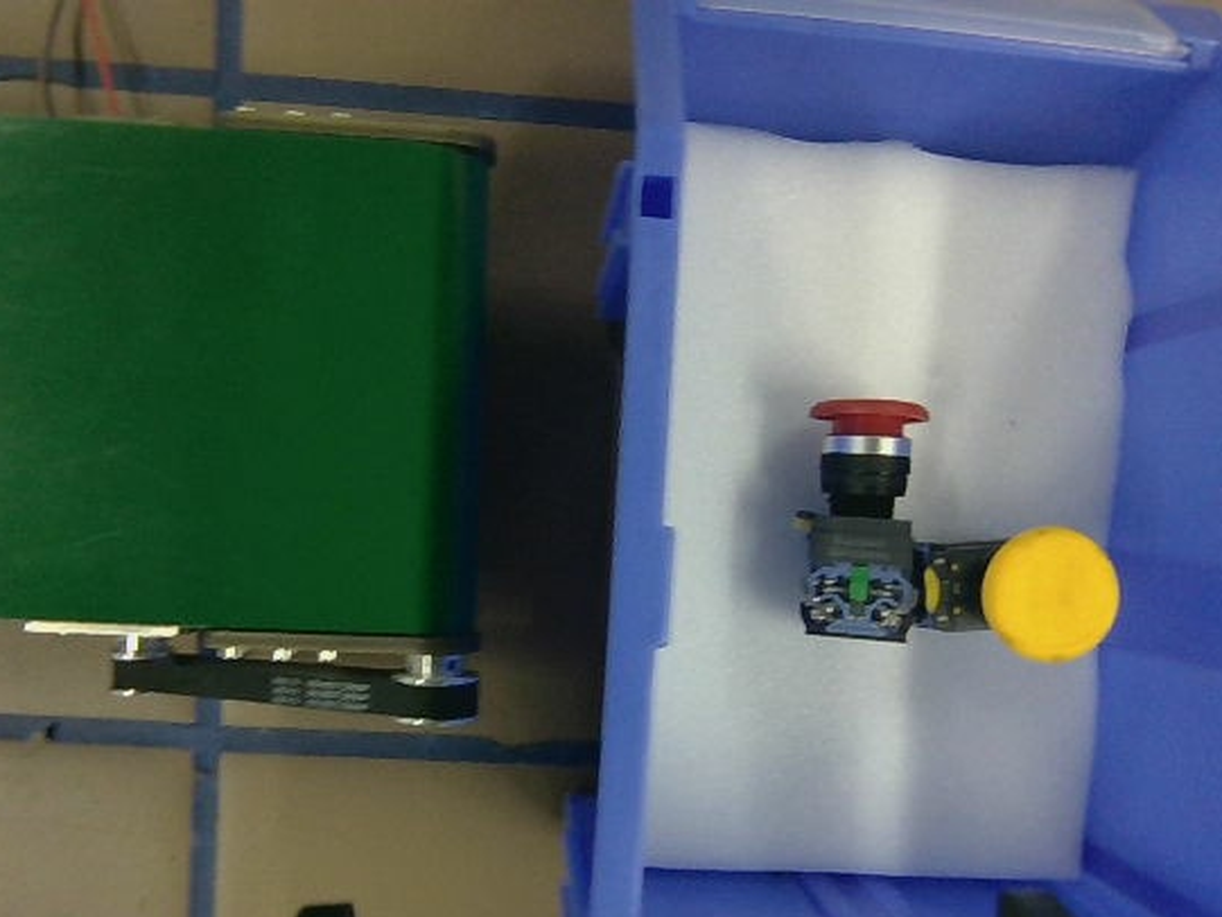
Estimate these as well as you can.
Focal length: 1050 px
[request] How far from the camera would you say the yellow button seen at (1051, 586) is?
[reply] About 0.293 meters.
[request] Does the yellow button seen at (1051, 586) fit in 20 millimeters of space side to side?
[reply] No
